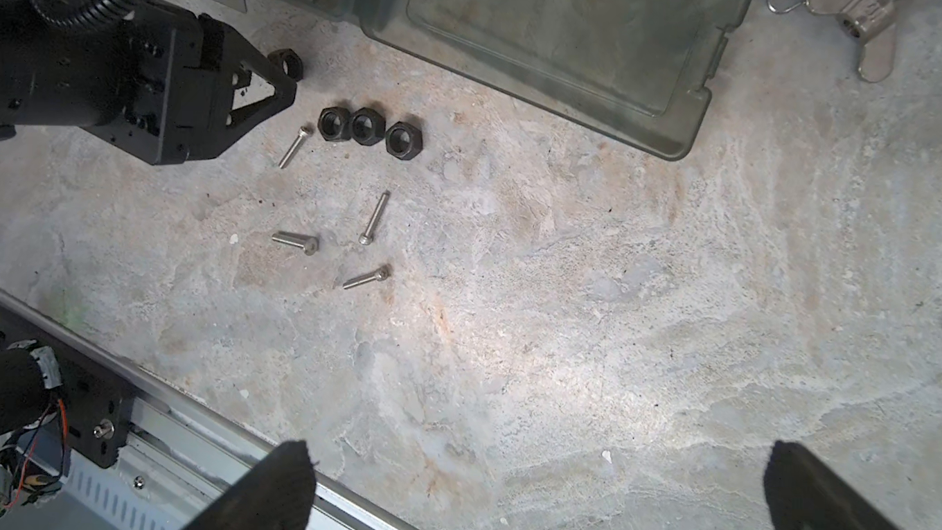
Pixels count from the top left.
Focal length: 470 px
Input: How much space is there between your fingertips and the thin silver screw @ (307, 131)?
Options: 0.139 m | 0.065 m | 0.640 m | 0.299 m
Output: 0.299 m
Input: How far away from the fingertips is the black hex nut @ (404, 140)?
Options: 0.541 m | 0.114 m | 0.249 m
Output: 0.249 m
